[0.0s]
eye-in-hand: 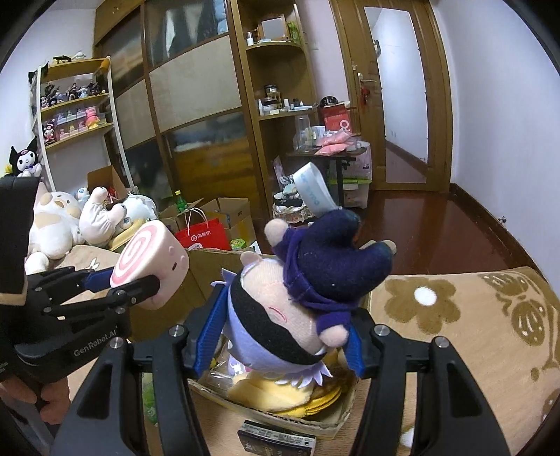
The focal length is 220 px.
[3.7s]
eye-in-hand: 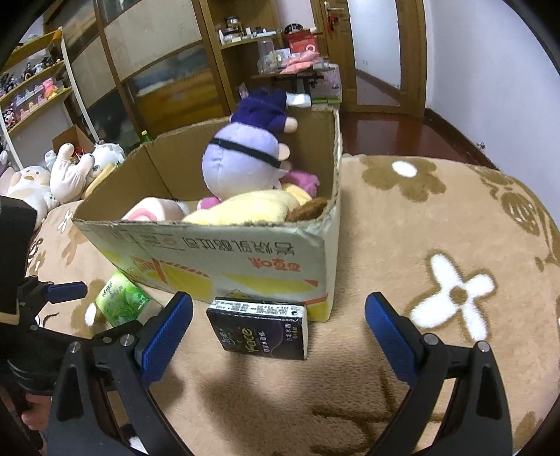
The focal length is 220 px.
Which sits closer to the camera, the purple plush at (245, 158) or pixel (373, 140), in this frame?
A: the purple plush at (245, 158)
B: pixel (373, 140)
A

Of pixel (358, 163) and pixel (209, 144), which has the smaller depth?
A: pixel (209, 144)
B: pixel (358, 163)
A

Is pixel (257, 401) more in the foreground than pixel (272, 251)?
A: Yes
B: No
B

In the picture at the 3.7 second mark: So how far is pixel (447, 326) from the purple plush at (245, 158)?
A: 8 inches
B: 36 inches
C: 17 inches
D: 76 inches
A

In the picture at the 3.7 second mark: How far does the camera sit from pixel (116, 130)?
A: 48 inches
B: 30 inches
A

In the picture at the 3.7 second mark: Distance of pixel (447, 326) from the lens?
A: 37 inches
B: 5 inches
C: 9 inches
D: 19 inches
B

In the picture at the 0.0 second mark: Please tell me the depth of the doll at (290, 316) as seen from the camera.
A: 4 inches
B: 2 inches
A

